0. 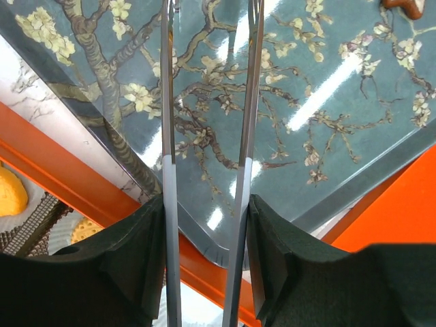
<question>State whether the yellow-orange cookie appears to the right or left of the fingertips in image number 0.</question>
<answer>left</answer>
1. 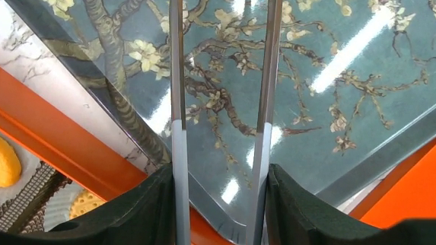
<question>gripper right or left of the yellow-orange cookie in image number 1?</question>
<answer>right</answer>
